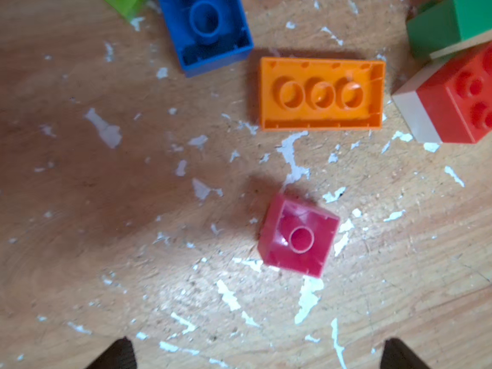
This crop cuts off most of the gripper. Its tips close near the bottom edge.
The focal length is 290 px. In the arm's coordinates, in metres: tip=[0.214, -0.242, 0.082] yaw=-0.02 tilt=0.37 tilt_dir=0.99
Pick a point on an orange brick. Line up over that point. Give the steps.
Orange brick: pixel (315, 94)
Where the gripper would land: (232, 267)
Error right in the picture ≈ 0.043 m
Error up in the picture ≈ 0.087 m
Picture right, in the arm's axes = (cos(yaw), sin(yaw)) = (cos(-0.02), sin(-0.02)) = (1.000, -0.020)
Picture up, in the arm's axes = (-sin(yaw), cos(yaw)) = (0.020, 1.000)
Move = error right × picture right + error up × picture up = 0.043 × (1.000, -0.020) + 0.087 × (0.020, 1.000) = (0.045, 0.086) m
Target = tip + move = (0.214, -0.242) + (0.045, 0.086) = (0.259, -0.156) m
Distance to move = √(0.045² + 0.086²) = 0.097 m
Lined up before the move (within 0.02 m)? 0.097 ≥ 0.02, so no
